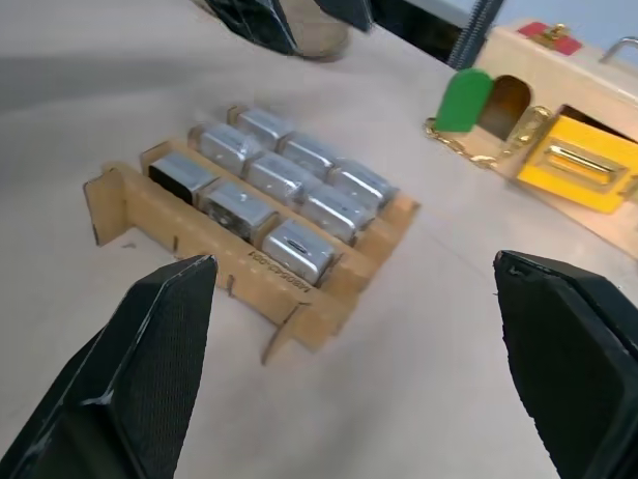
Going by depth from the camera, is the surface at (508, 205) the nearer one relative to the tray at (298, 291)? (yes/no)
No
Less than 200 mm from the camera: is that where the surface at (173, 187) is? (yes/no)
No
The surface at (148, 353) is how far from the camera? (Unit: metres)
0.064
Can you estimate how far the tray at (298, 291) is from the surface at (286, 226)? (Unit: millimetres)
45
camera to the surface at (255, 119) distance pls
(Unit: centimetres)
33.0
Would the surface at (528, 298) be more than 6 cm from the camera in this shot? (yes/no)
Yes
